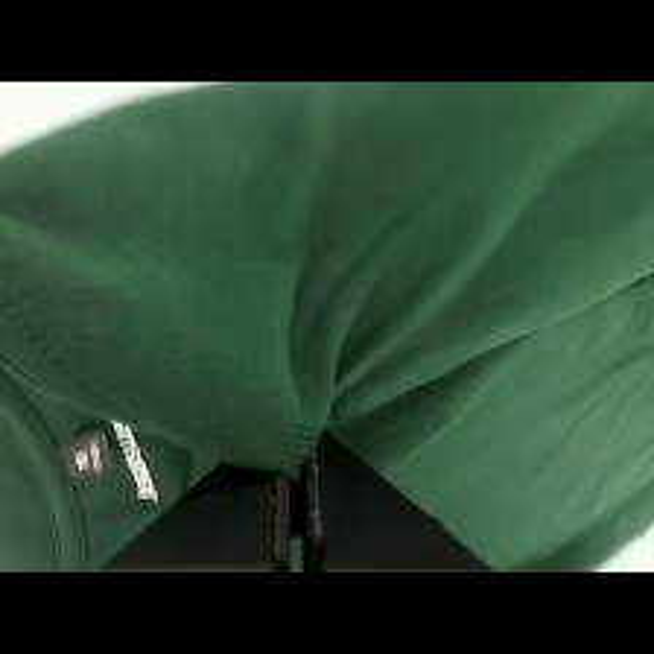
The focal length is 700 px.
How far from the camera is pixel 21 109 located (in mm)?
182

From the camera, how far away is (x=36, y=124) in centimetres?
18.5
